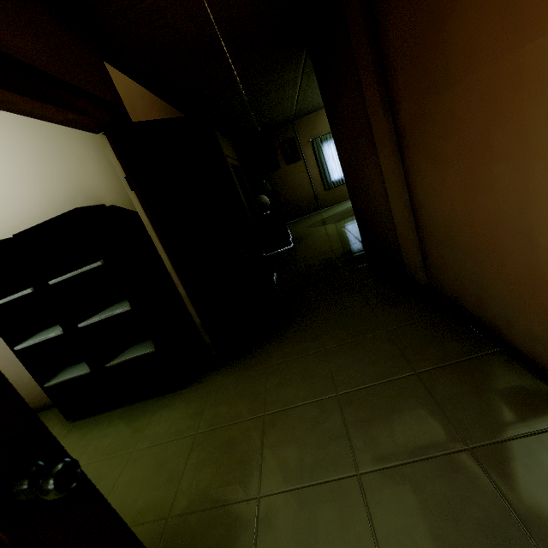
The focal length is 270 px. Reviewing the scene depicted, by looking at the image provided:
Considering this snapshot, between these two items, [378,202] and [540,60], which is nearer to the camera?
[540,60]

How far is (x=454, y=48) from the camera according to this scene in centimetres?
120

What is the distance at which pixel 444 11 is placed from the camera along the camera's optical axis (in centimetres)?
118

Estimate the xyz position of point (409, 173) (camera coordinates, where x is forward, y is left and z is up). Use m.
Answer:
(2.01, -1.00, 0.74)

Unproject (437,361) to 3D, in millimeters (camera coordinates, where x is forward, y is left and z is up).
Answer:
(1702, -1019, -545)

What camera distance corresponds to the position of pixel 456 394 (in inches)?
57.6

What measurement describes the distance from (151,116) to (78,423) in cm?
505

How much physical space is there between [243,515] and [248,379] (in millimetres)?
975

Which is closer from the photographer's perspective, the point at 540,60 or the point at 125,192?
the point at 540,60

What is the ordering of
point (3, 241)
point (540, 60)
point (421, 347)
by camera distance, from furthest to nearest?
point (3, 241), point (421, 347), point (540, 60)

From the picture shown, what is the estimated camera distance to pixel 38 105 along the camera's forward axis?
1386 millimetres

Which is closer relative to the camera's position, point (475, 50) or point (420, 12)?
point (475, 50)

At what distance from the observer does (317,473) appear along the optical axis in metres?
1.35

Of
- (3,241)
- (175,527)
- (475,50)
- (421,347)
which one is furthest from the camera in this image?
(3,241)

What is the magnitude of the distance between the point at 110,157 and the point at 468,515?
281 cm

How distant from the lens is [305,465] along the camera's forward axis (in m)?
1.41

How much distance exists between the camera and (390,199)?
2.42 meters

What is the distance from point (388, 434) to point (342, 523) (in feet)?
1.49

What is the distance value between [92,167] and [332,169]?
7.63 m

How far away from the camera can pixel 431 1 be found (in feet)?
4.07

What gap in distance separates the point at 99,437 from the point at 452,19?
3.43 meters

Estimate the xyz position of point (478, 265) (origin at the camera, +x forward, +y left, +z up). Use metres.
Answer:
(1.57, -1.17, 0.05)

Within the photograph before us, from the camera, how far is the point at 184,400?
229 centimetres
